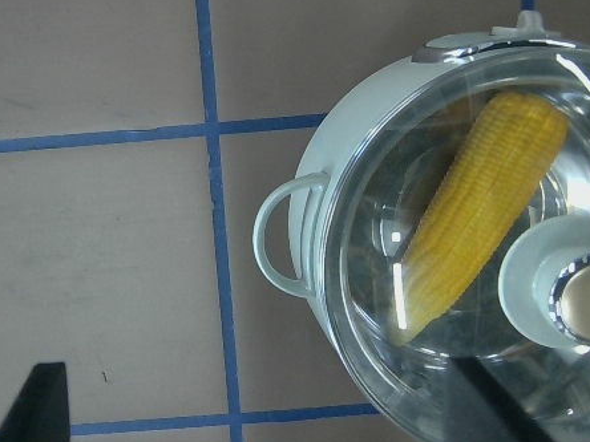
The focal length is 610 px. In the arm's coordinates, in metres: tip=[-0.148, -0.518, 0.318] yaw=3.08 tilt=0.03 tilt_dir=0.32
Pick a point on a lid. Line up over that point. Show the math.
Lid: pixel (505, 150)
Going straight down, the gripper lands at: (231, 179)
Gap right in the picture ≈ 0.166 m
Gap up in the picture ≈ 0.032 m
Picture right, in the arm's axes = (cos(yaw), sin(yaw)) = (cos(3.08), sin(3.08)) = (-0.998, 0.062)
Picture up, in the arm's axes = (-sin(yaw), cos(yaw)) = (-0.062, -0.998)
Move = gap right × picture right + gap up × picture up = 0.166 × (-0.998, 0.062) + 0.032 × (-0.062, -0.998) = (-0.168, -0.022) m
Target = tip + move = (-0.148, -0.518) + (-0.168, -0.022) = (-0.316, -0.540) m
Length of the move = √((-0.168)² + (-0.022)²) = 0.169 m
Lined up to begin with (within 0.02 m)? 0.169 ≥ 0.02, so no
